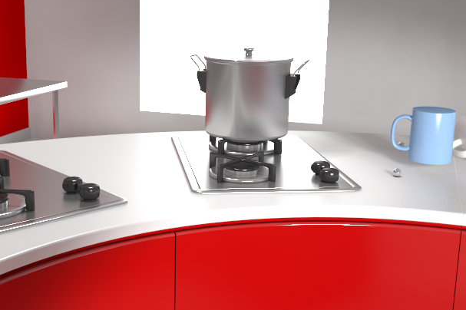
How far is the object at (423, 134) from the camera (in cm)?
131.8
